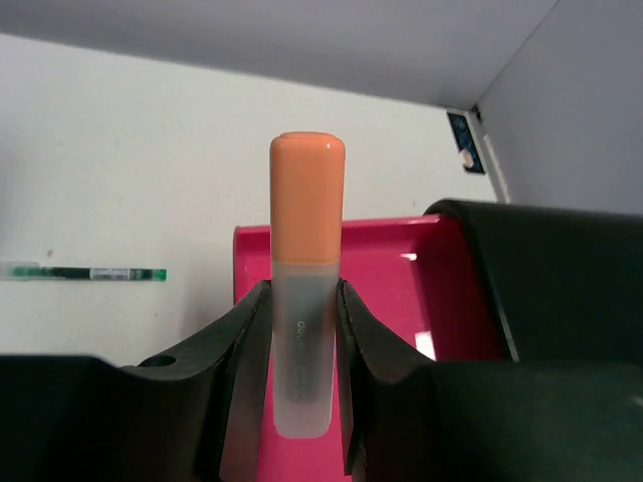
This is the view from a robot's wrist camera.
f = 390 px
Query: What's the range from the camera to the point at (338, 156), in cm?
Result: About 12.0 centimeters
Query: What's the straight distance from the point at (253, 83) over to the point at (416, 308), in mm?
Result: About 365 millimeters
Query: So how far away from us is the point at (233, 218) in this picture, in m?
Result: About 0.391 meters
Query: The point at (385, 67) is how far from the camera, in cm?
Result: About 54.8 centimeters
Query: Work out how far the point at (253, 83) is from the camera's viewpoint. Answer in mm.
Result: About 485 millimeters
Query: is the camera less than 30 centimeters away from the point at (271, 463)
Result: Yes
